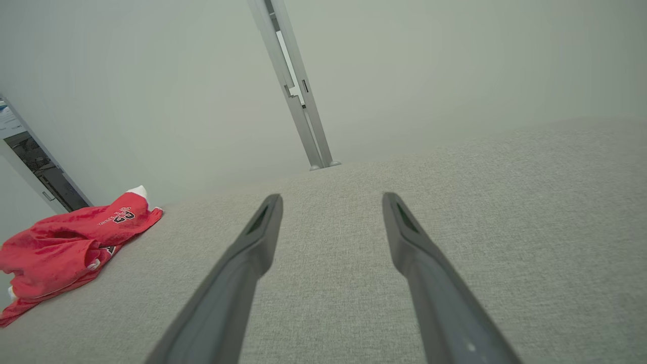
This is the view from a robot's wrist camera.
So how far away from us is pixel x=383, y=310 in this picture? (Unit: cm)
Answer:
Its depth is about 20.2 cm.
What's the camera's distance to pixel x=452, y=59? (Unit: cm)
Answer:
I'd estimate 61.7 cm.
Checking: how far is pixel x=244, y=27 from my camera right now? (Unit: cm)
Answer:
I'd estimate 64.5 cm.
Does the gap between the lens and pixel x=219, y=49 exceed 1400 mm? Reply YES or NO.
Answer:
NO
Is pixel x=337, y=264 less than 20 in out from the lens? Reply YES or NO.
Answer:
YES
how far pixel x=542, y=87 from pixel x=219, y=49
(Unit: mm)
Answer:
Roughly 852 mm in a straight line.
